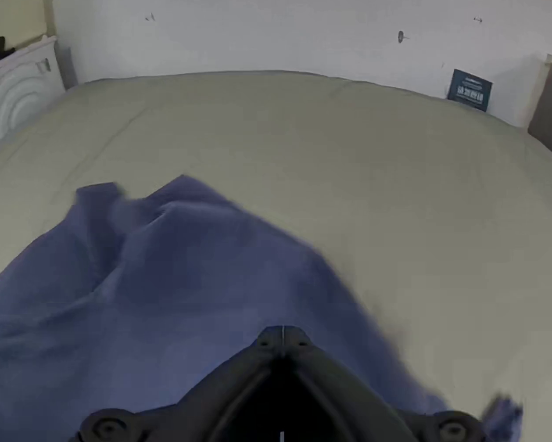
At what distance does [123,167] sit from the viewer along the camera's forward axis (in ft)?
1.08

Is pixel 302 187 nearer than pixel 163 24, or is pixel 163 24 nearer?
pixel 302 187

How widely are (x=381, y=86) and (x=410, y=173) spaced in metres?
0.56

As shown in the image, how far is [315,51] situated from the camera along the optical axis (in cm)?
71.1

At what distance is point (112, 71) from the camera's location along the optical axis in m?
0.88

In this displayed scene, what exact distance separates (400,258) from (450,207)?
12.4 cm

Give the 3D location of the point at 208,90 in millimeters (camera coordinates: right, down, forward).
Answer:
(-183, -349, 596)

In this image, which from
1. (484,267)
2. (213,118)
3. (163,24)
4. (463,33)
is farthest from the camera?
(163,24)

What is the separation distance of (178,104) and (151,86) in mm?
316

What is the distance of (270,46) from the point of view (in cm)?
72.7

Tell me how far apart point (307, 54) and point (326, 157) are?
615 millimetres

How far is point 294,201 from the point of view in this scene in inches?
10.69

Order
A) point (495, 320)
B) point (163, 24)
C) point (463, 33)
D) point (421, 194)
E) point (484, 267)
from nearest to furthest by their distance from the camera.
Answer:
1. point (495, 320)
2. point (484, 267)
3. point (421, 194)
4. point (463, 33)
5. point (163, 24)

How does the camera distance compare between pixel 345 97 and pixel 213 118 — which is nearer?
pixel 213 118

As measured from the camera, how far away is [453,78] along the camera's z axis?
630 mm

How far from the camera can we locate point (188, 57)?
798 mm

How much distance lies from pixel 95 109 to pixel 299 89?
601mm

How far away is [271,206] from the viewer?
265 mm

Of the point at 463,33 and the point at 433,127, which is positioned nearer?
the point at 433,127

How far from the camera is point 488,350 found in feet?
0.48

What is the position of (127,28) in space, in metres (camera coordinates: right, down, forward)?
(-0.637, -0.808, 0.725)

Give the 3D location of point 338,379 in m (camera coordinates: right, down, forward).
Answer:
(0.019, 0.050, 0.067)

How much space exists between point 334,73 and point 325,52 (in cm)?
8.1
